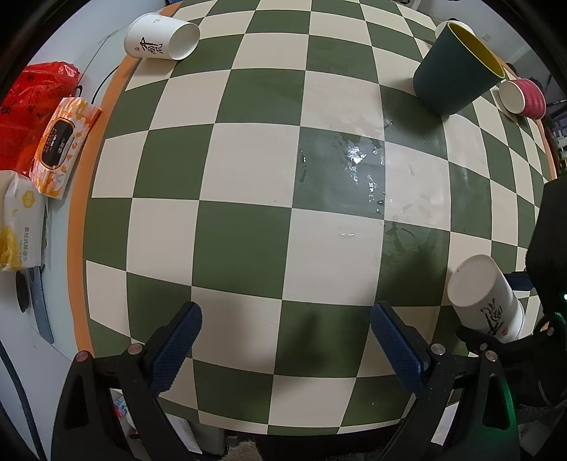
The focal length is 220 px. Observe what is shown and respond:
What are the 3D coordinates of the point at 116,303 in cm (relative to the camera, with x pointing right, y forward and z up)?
(-17.6, 16.9, -6.6)

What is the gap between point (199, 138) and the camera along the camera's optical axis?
0.168m

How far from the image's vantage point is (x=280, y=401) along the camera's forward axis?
0.166 m

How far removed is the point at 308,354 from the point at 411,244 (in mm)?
129

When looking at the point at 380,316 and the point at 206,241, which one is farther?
the point at 206,241

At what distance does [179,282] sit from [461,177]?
0.963 feet

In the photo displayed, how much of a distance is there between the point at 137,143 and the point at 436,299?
335 mm

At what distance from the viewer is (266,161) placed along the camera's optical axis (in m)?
0.167

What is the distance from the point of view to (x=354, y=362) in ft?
0.543

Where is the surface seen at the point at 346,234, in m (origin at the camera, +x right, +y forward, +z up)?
(0.048, 0.166, 0.004)

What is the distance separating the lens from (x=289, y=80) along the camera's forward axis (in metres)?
0.167

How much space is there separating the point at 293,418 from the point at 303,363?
2.96 inches

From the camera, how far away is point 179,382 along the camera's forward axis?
16.8 cm

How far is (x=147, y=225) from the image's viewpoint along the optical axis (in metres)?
0.169

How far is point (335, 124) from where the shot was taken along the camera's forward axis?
0.166 meters

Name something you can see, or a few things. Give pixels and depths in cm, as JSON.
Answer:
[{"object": "desk", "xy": [248, 170], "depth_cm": 16.7}]

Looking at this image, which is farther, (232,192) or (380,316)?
(232,192)
